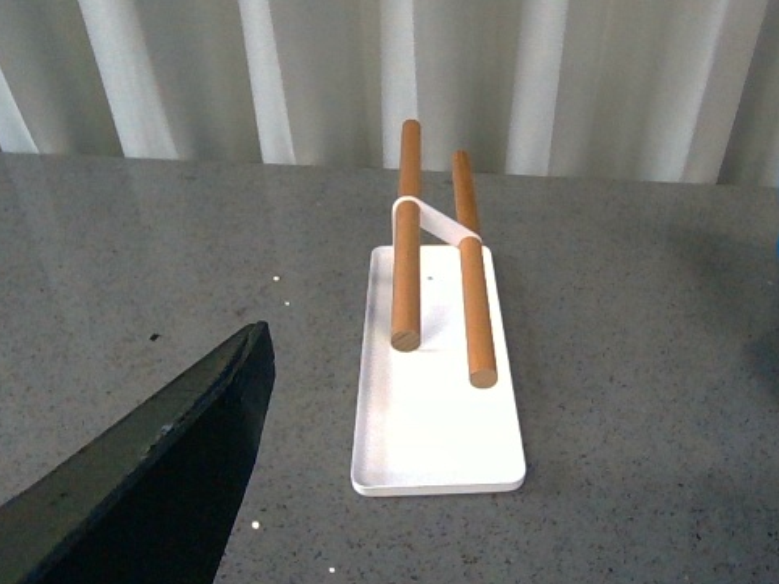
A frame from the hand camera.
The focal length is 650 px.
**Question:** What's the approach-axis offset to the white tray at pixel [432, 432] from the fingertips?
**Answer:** 21.4 cm

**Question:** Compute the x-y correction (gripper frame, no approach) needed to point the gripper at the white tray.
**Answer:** Left by 3.3 cm, down by 26.2 cm

